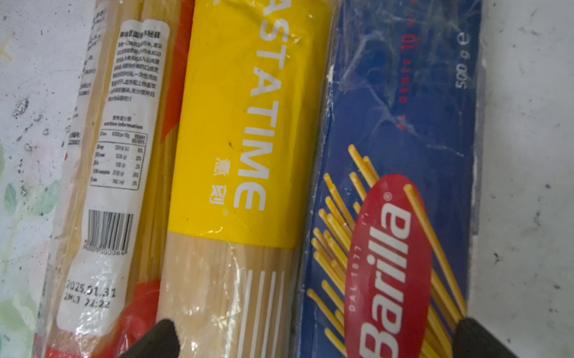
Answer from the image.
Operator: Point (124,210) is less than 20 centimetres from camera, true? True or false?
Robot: True.
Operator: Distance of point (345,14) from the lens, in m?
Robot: 0.136 metres.
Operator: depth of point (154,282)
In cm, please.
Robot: 17.8 centimetres.
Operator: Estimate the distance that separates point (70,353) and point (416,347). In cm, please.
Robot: 16.9 centimetres.
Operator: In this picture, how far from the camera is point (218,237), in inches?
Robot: 5.8 inches.
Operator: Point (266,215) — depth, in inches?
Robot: 5.7 inches.
